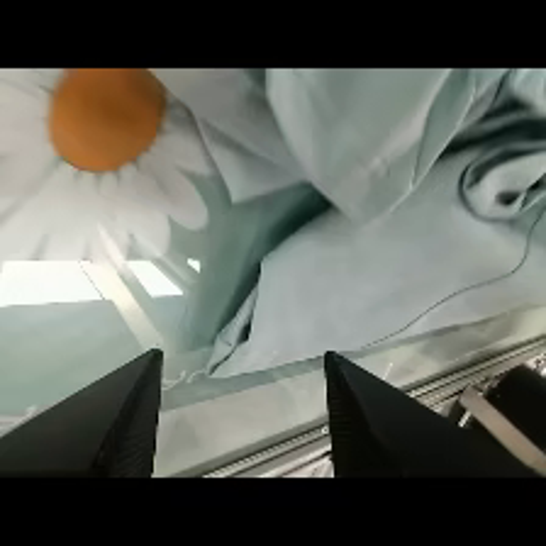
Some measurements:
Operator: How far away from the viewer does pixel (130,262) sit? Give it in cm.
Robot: 21.7
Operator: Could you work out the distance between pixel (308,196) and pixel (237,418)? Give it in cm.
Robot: 13.7
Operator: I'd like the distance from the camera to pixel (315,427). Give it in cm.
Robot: 40.8
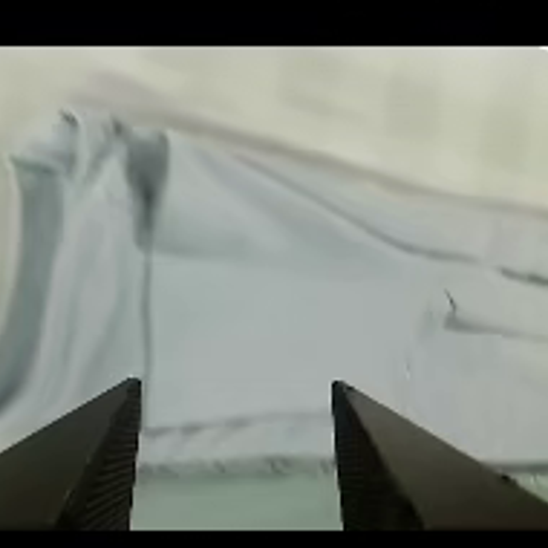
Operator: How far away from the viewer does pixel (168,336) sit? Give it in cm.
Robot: 36.8
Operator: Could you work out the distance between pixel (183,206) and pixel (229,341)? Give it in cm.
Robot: 7.9
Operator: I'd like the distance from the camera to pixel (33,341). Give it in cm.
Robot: 33.6
